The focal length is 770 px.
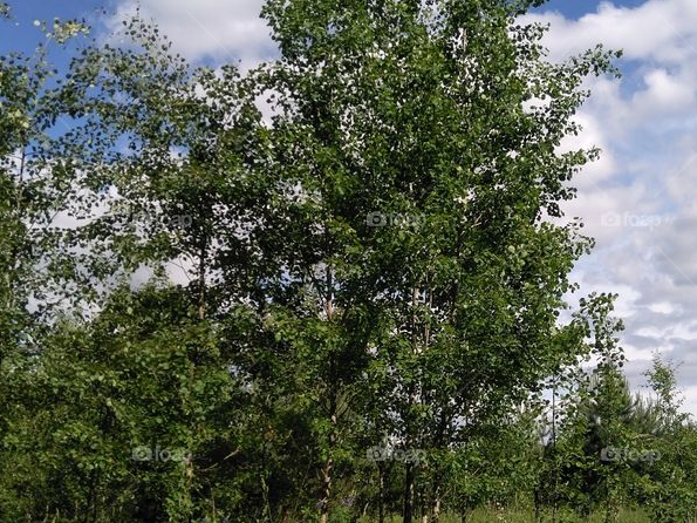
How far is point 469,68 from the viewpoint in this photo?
13857 mm

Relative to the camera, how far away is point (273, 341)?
41.2ft

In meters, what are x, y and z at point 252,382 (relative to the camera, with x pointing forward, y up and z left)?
(12.58, -1.97, 1.56)

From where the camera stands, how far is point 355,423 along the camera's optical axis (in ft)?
36.6

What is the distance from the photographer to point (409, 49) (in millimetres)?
13053

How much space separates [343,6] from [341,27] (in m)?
0.42

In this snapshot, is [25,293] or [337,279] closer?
[337,279]

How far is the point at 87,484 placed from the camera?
13256mm

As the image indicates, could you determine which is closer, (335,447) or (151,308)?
(335,447)

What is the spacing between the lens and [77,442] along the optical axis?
465 inches

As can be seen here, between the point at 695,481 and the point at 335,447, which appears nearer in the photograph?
the point at 335,447

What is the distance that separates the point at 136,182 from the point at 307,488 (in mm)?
6107

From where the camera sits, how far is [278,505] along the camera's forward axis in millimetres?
13474

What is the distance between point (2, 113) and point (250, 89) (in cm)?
467

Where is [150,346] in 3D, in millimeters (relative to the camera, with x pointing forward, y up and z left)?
(11711, -1282, 2976)

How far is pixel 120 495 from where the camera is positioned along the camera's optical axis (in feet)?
46.1

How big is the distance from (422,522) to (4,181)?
9.65 meters

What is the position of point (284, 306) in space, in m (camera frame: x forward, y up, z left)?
(12.29, -0.72, 1.02)

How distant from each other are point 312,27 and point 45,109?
5584mm

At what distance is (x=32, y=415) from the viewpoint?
13.4 metres

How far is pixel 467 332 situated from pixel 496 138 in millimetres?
4023
